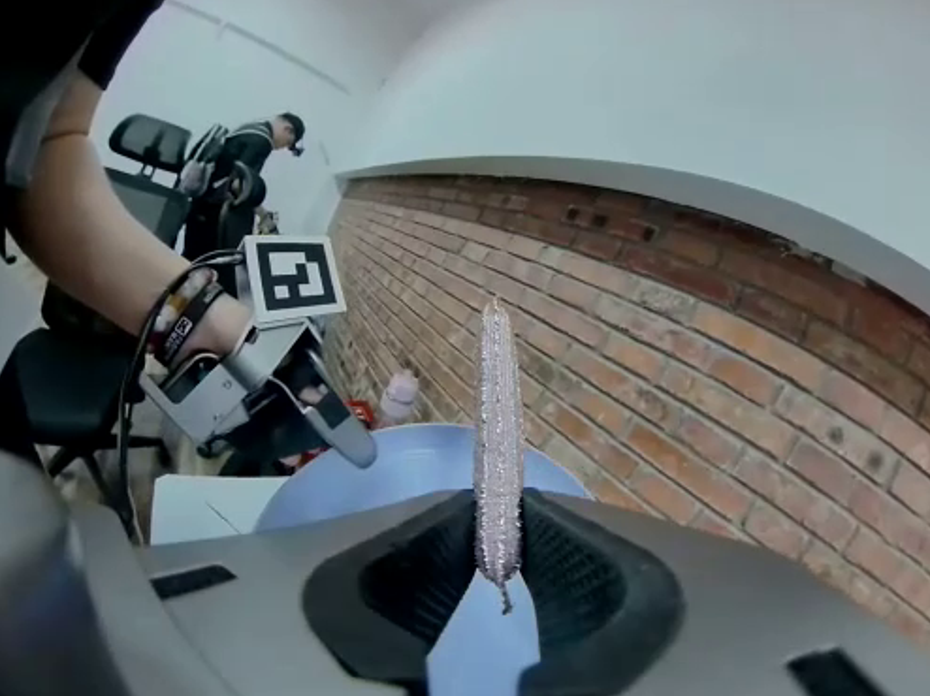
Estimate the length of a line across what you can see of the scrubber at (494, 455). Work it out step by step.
True span: about 1.9 cm
Edge pixels: (475, 455), (524, 456)
Span in pixels = sqrt((524 - 475)^2 + (456 - 455)^2) = 49 px
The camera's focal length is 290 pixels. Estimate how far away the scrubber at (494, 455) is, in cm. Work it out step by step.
Distance = focal length * true span / span in pixels = 290 * 1.9 / 49 = 11.2 cm
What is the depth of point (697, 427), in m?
0.40
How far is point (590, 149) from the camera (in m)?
0.46
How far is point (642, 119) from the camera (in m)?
0.39
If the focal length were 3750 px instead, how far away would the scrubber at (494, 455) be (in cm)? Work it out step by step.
Distance = focal length * true span / span in pixels = 3750 * 1.9 / 49 = 145.4 cm
